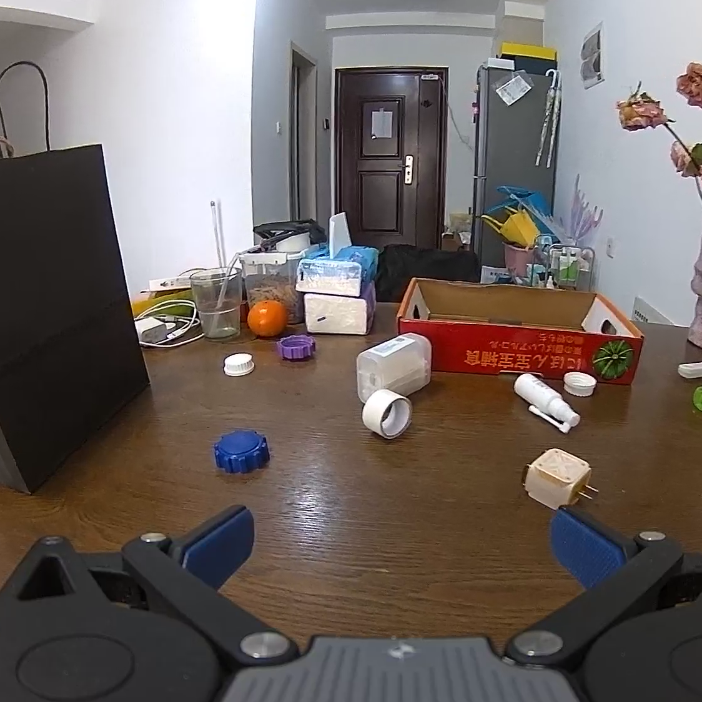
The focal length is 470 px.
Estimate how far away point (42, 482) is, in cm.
37.7
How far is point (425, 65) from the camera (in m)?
4.021
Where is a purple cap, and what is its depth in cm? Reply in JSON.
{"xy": [293, 348], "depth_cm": 64.2}
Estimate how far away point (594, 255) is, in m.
2.170
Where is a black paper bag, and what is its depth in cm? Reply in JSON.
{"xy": [15, 258], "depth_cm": 32.7}
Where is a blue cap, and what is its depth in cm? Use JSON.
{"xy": [241, 452], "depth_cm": 42.2}
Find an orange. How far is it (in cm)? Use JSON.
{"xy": [268, 316], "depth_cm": 71.5}
